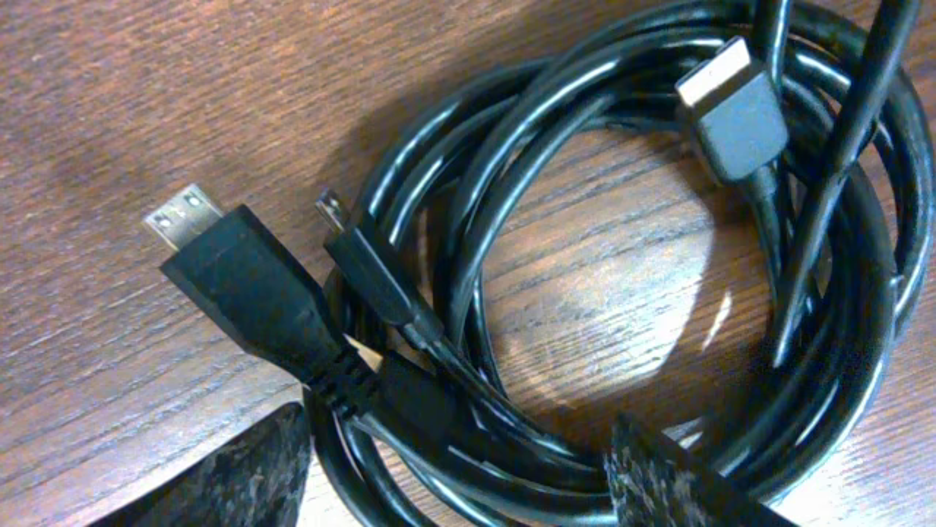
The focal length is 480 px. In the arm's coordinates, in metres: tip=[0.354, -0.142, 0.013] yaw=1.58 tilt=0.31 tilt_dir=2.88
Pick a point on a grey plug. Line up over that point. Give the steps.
Grey plug: at (731, 114)
Where the gripper would land: (461, 421)
Gap right in the image ≈ 0.042 m
Gap up in the image ≈ 0.061 m
Image right, in the arm's axes = (cos(yaw), sin(yaw)) = (cos(1.58), sin(1.58)) = (-0.009, 1.000)
Image up, in the arm's axes = (-sin(yaw), cos(yaw)) = (-1.000, -0.009)
Move = gap right * image right + gap up * image up = 0.042 * (-0.009, 1.000) + 0.061 * (-1.000, -0.009) = (-0.061, 0.041) m
Target = tip + move = (0.354, -0.142) + (-0.061, 0.041) = (0.293, -0.101) m
Length of the move = sqrt((-0.061)^2 + 0.041^2) = 0.073 m
Already lined up (within 0.02 m)? 0.073 >= 0.02, so no
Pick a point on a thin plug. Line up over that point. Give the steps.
Thin plug: at (344, 236)
Where the gripper would land: (461, 421)
Gap right in the image ≈ -0.023 m
Gap up in the image ≈ 0.039 m
Image right, in the arm's axes = (cos(yaw), sin(yaw)) = (cos(1.58), sin(1.58)) = (-0.009, 1.000)
Image up, in the arm's axes = (-sin(yaw), cos(yaw)) = (-1.000, -0.009)
Move = gap right * image right + gap up * image up = -0.023 * (-0.009, 1.000) + 0.039 * (-1.000, -0.009) = (-0.039, -0.023) m
Target = tip + move = (0.354, -0.142) + (-0.039, -0.023) = (0.315, -0.165) m
Length of the move = sqrt((-0.039)^2 + (-0.023)^2) = 0.045 m
Already lined up (within 0.02 m)? 0.045 >= 0.02, so no
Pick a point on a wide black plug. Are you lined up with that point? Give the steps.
Wide black plug: at (242, 286)
Where the gripper would land: (461, 421)
Gap right in the image ≈ -0.039 m
Gap up in the image ≈ 0.031 m
Image right, in the arm's axes = (cos(yaw), sin(yaw)) = (cos(1.58), sin(1.58)) = (-0.009, 1.000)
Image up, in the arm's axes = (-sin(yaw), cos(yaw)) = (-1.000, -0.009)
Move = gap right * image right + gap up * image up = -0.039 * (-0.009, 1.000) + 0.031 * (-1.000, -0.009) = (-0.031, -0.039) m
Target = tip + move = (0.354, -0.142) + (-0.031, -0.039) = (0.323, -0.181) m
Length of the move = sqrt((-0.031)^2 + (-0.039)^2) = 0.050 m
Lined up (within 0.02 m)? 0.050 >= 0.02, so no
